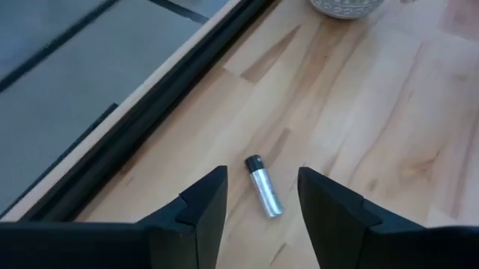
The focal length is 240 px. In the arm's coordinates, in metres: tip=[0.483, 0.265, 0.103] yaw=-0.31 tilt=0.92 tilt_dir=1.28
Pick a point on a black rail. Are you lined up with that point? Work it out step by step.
Black rail: at (150, 128)
Spot straight below the gripper: (259, 223)
Offset right in the image ≈ -0.092 m
Offset up in the image ≈ 0.077 m
Image right, in the arm's axes = (cos(yaw), sin(yaw)) = (cos(-0.31), sin(-0.31)) = (0.952, -0.305)
Image up, in the arm's axes = (-sin(yaw), cos(yaw)) = (0.305, 0.952)
Move = offset right · image right + offset up · image up = -0.092 · (0.952, -0.305) + 0.077 · (0.305, 0.952) = (-0.064, 0.101) m
New position = tip + move = (0.483, 0.265) + (-0.064, 0.101) = (0.419, 0.366) m
Length of the move = √((-0.064)² + 0.101²) = 0.120 m
Lined up (within 0.02 m)? 0.120 ≥ 0.02, so no
